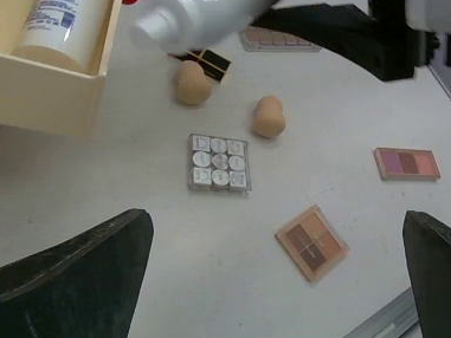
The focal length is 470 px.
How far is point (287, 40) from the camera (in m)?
0.67
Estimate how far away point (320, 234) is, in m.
0.55
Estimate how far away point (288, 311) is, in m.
0.49
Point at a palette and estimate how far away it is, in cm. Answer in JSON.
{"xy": [307, 238], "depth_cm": 53.7}
